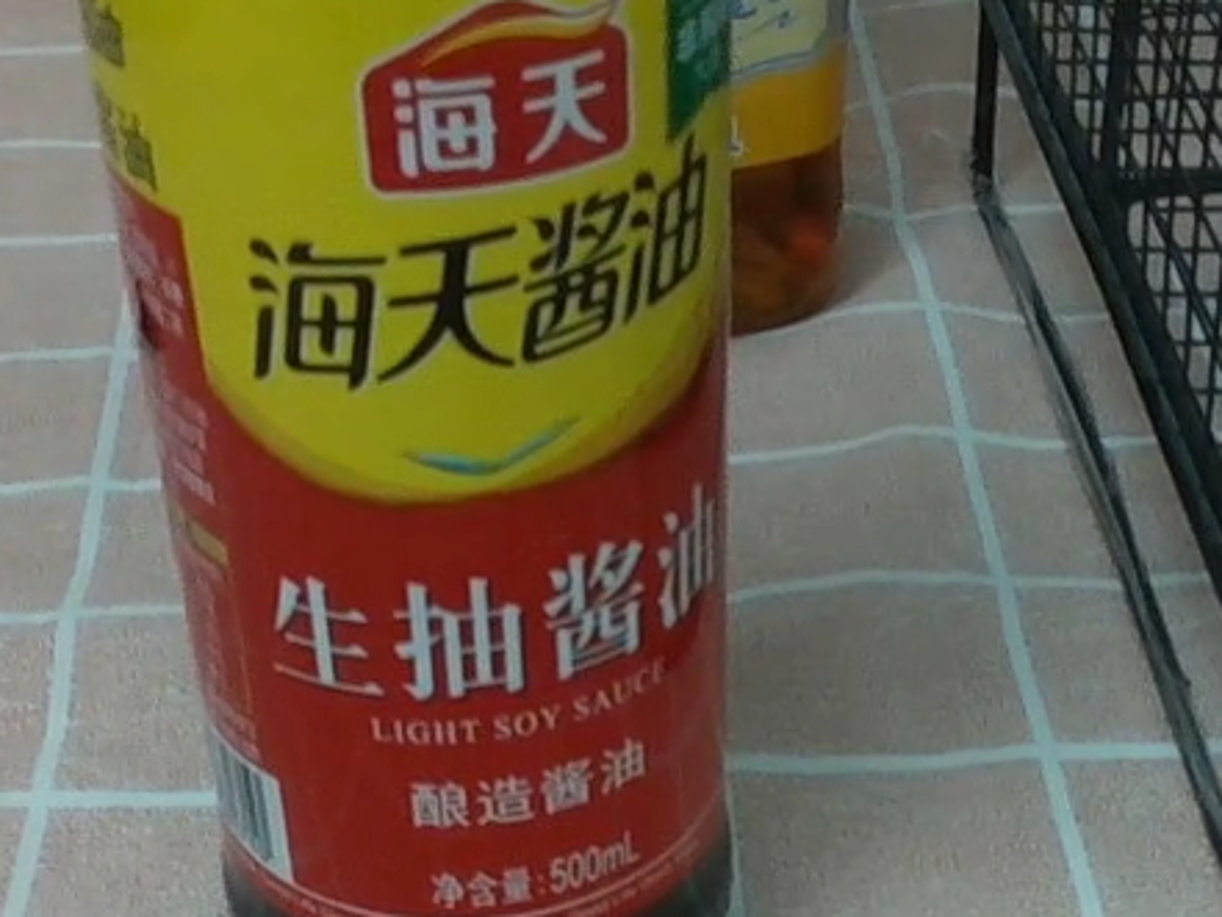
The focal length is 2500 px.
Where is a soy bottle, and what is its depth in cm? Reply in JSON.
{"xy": [428, 428], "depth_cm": 23.1}
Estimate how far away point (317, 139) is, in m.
0.209
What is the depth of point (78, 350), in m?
0.444
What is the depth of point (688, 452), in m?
0.252
